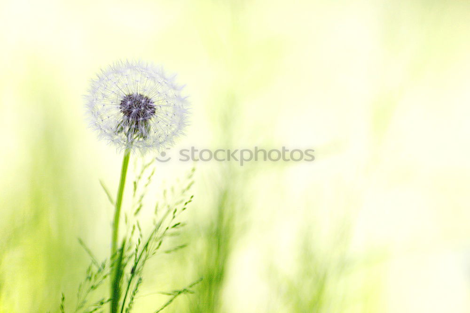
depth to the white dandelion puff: 17.8 centimeters
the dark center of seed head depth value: 17.7 centimeters
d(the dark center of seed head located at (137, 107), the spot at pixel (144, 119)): 0.6 centimeters
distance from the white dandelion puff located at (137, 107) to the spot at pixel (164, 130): 1.8 centimeters
